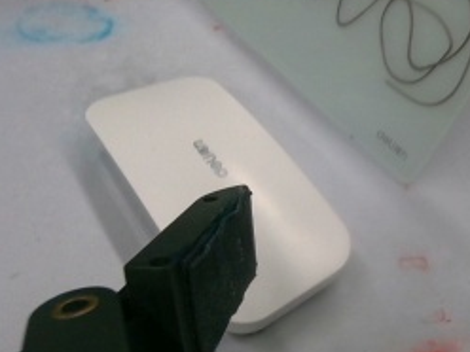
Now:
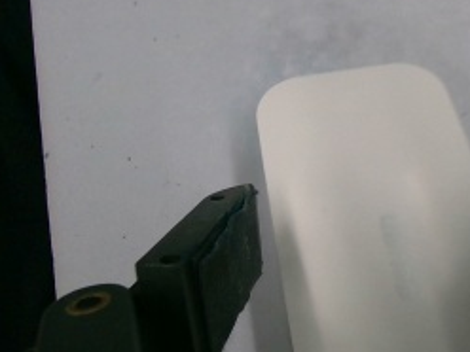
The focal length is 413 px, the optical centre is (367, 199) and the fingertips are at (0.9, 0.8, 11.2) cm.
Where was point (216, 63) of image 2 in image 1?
[38, 115]
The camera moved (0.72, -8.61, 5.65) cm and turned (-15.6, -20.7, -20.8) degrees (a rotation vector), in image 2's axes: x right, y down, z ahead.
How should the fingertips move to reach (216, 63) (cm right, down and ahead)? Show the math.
Match in image 1: (38, 115)
Lens distortion: small
With the camera's turn undone = (38, 115) rotated by (15.6, 20.7, 20.8) degrees = (272, -67)
Shift in y = -67 - 63 = -130 px
Pixels from centre = -67 - 199 = -266 px
Depth = (focal length × move down - pixels from centre × move ahead) / shift = (413 × (-8.61) - (-266) × 5.65) / (-130) = (-3555.93 - (-1502.9)) / (-130) = -2053.03 / (-130) = 15.8 cm
Right of the camera = (x - centre x) × depth / focal length = (216 - 367) × 15.8 / 413 = -5.8 cm
Down from the camera = (y - centre y) × depth / focal length = (63 - 199) × 15.8 / 413 = -5.2 cm
Offset = (right, down, depth) - fingertips = (-5.8, -5.2, 15.8) - (0.9, 0.8, 11.2) = (-6.7, -6.0, 4.6) cm
Is that point where the fingertips would close? no
